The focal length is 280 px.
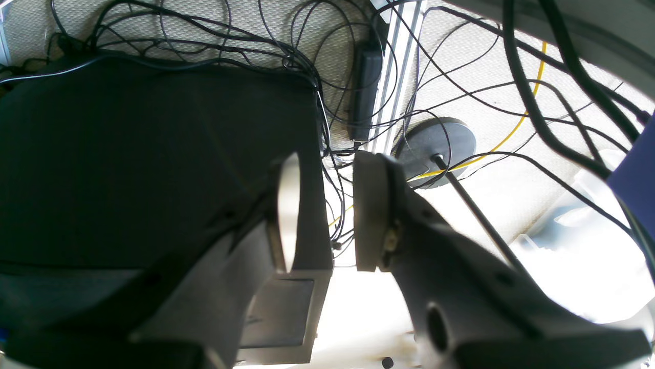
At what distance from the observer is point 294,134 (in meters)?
0.393

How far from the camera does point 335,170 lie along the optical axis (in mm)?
672

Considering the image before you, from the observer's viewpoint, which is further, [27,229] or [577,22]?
[27,229]

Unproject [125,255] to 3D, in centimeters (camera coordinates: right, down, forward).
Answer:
(-17.2, 5.6, 22.8)

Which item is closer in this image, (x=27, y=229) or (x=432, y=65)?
(x=27, y=229)

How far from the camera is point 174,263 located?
2.58 inches

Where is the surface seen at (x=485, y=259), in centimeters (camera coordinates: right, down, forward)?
(3.6, 1.7, 6.6)

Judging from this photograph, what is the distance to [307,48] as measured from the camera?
1.785 ft

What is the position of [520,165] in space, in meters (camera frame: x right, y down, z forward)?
(0.548, -0.065, 0.808)

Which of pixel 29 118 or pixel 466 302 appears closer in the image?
pixel 466 302

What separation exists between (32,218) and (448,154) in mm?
744

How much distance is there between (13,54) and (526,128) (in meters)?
1.138

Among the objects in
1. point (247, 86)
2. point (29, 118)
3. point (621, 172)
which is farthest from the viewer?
point (247, 86)

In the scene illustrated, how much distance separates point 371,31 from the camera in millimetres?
517

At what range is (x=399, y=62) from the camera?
550mm

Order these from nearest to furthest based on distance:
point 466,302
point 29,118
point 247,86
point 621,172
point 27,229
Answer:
point 466,302 < point 621,172 < point 27,229 < point 29,118 < point 247,86

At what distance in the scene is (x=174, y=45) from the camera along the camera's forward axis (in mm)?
525

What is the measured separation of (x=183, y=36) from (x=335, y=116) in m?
0.329

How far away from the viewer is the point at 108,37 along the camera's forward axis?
50.4cm

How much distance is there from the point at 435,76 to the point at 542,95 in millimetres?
294

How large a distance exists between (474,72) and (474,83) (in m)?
0.024

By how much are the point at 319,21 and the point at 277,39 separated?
3.39 inches

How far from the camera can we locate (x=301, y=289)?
0.245 metres
